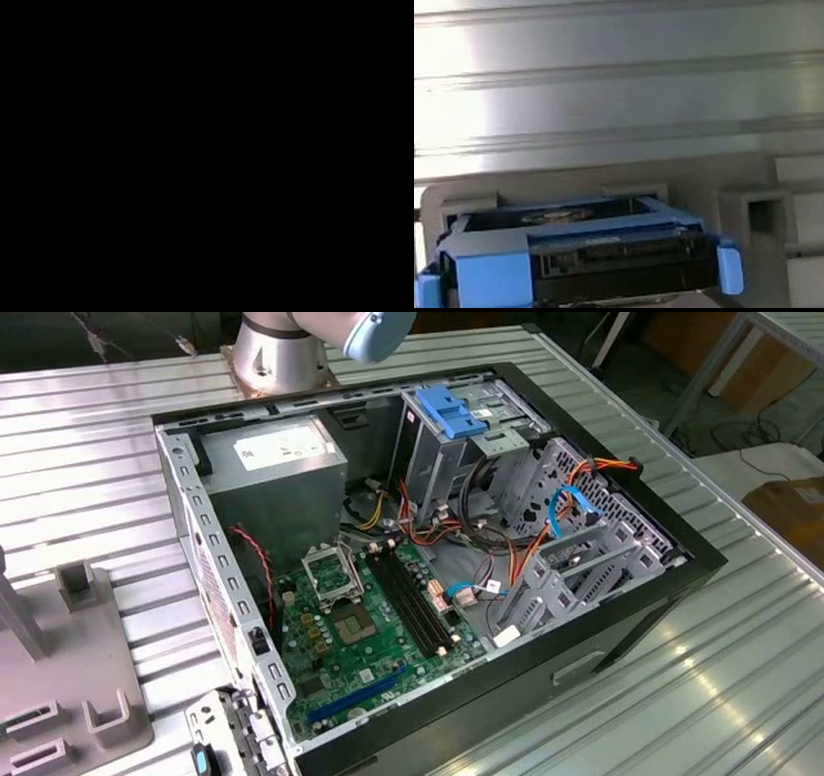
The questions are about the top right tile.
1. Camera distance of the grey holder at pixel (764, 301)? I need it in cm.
39.2 cm
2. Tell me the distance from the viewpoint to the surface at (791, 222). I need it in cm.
35.1 cm
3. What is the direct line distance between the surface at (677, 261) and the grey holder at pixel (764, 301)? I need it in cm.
18.6 cm
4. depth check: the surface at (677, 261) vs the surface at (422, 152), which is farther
the surface at (422, 152)
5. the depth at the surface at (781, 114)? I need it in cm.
39.4 cm
